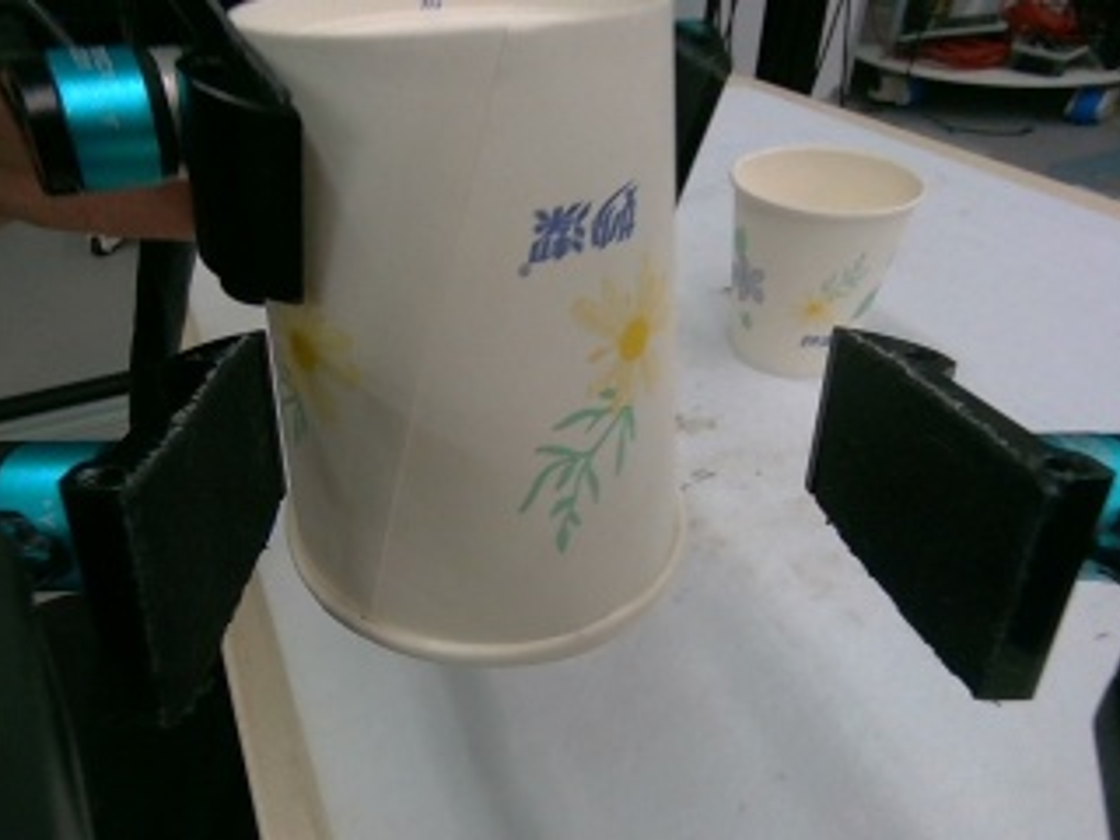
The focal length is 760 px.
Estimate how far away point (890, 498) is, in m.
0.094
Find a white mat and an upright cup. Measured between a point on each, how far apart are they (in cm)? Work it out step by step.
White mat: pixel (862, 698), depth ≈ 21.4 cm
Upright cup: pixel (813, 260), depth ≈ 29.7 cm
Offset in the image plane ≈ 14.3 cm
Depth offset = 29.7 - 21.4 = 8.3 cm
Straight-line distance = √(offset in the image plane² + depth offset²) = √(14.3² + 8.3²) = 16.5 cm
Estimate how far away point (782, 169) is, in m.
0.333
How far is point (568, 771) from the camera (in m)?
0.202
